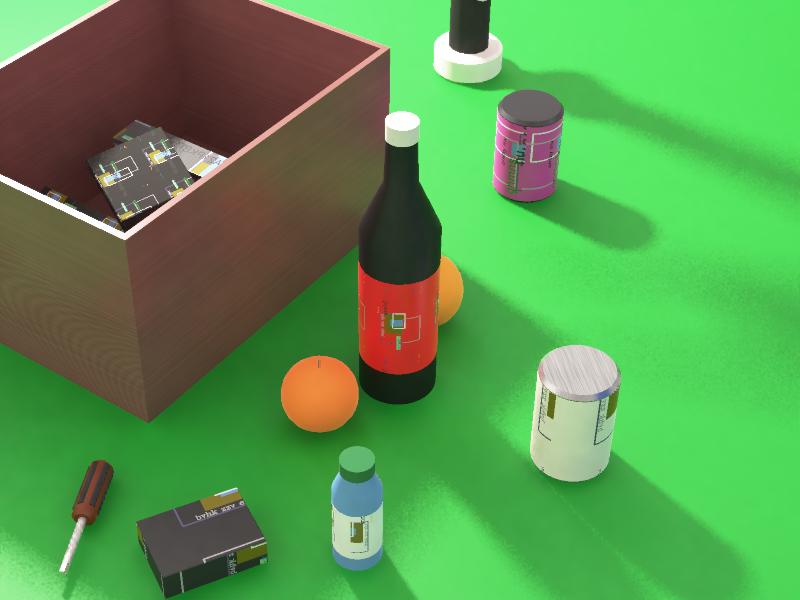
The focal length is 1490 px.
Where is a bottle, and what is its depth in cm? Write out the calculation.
Pixel: (357, 510)
Edges: (332, 508), (382, 508)
Size in pixels = 382 − 332 = 50 px
True size ≈ 4.2 cm
Depth = focal length × true size ÷ size in pixels = 1490 × 4.2 ÷ 50 = 125.2 cm
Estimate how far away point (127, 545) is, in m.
1.303
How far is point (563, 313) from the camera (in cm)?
155.3
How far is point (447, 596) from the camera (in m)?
1.265
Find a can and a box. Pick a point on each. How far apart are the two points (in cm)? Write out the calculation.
Can: at (527, 145), depth ≈ 164.7 cm
Box: at (201, 542), depth ≈ 126.9 cm
Gap across the image ≈ 48.9 cm
Depth gap = 164.7 − 126.9 = 37.8 cm
Straight-line distance = √(gap across the image² + depth gap²) = √(48.9² + 37.8²) = 61.8 cm
